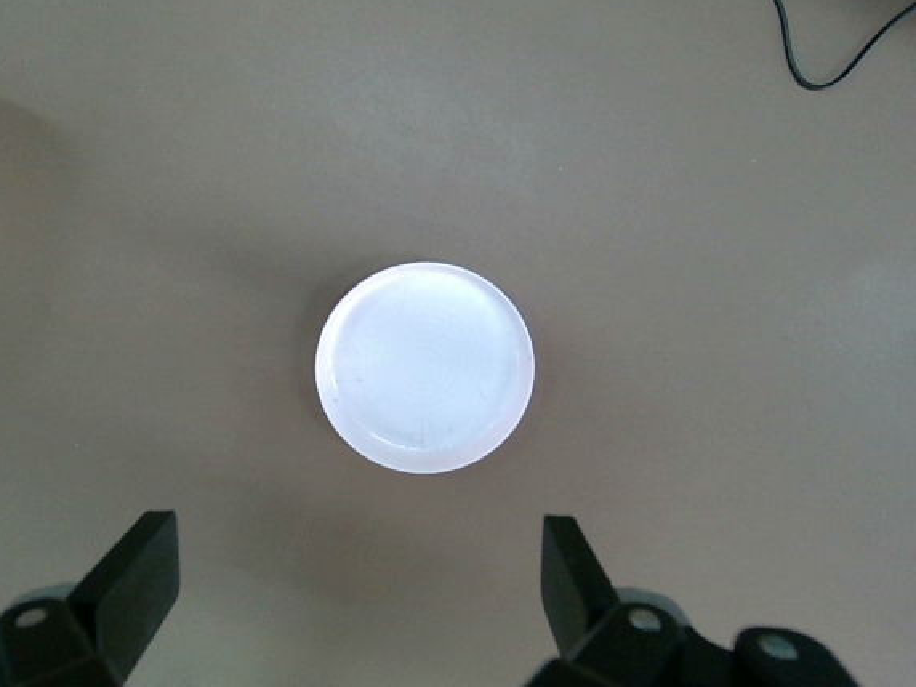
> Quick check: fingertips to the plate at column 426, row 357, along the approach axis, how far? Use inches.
about 14.5 in
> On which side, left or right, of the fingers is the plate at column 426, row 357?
right
